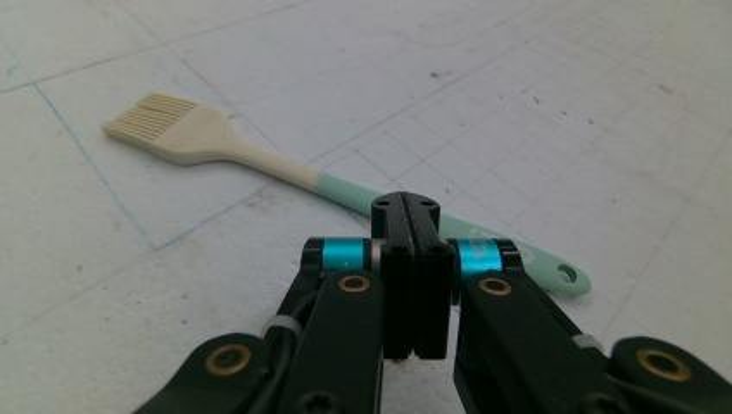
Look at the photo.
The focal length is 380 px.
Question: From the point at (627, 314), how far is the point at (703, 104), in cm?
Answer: 17.3 centimeters

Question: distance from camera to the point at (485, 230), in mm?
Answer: 144 millimeters

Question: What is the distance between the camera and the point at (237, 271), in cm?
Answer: 12.9 centimeters

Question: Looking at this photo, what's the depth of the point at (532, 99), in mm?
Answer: 210 millimeters

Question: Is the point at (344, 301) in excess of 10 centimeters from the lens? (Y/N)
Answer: N

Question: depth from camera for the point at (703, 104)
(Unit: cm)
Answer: 22.2 centimeters

